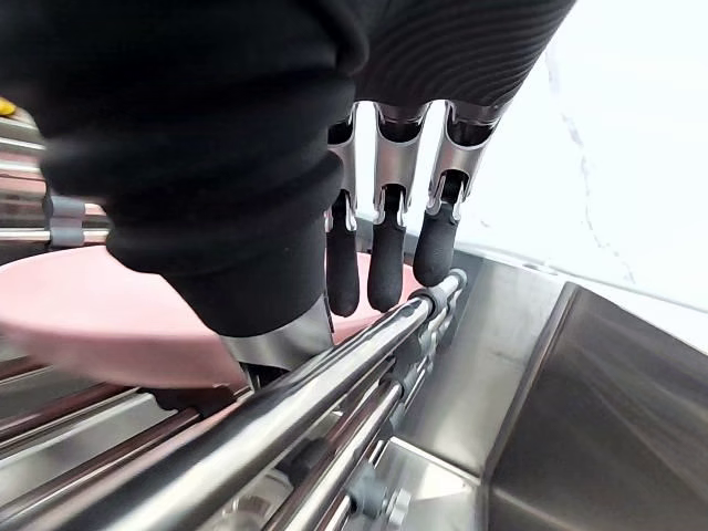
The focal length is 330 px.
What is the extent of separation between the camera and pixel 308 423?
0.065 m

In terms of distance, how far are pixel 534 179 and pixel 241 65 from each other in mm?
437

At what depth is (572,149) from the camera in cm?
37.9

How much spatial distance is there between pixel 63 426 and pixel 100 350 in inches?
3.41

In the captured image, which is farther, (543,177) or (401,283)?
(543,177)

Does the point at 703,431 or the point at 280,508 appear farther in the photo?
the point at 703,431

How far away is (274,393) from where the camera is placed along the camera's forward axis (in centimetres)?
6.4

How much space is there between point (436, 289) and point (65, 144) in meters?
0.148

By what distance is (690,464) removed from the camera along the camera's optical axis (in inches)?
4.85

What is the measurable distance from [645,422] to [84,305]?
0.254m

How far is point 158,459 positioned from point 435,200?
12.0 centimetres

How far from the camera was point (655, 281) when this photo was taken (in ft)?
1.251

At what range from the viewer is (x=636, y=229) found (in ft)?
1.247

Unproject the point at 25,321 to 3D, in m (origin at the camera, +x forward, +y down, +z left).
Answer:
(0.101, 0.014, 0.098)

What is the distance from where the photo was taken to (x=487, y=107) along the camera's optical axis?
9.0cm

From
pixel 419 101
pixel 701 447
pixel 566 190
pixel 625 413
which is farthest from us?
pixel 566 190

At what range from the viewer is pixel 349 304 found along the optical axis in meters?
0.133

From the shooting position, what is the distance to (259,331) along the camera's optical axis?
0.068 metres

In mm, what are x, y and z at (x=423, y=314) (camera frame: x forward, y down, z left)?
(144, 16, -33)

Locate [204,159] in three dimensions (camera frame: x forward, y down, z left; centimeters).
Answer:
(4.3, -1.5, 1.8)

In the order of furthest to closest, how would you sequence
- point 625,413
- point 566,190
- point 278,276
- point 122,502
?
point 566,190, point 625,413, point 278,276, point 122,502

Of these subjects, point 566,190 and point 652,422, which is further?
point 566,190
